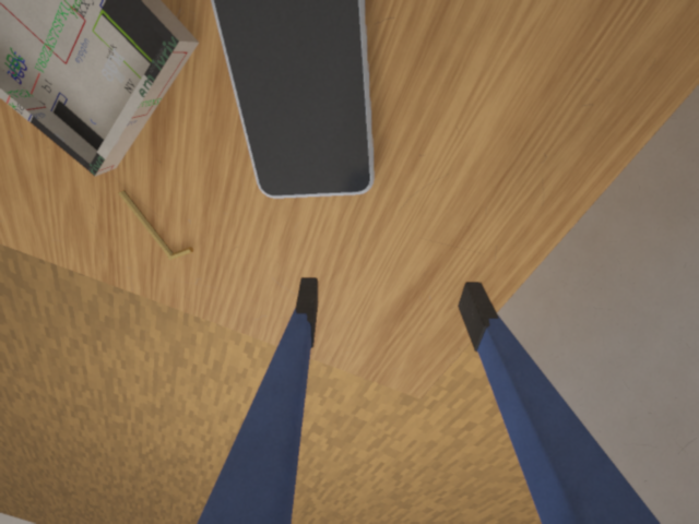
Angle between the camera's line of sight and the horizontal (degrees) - 57°
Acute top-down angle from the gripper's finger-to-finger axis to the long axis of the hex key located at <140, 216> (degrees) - 64°
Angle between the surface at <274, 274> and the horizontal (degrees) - 0°
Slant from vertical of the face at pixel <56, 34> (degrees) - 90°
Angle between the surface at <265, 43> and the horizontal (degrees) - 0°
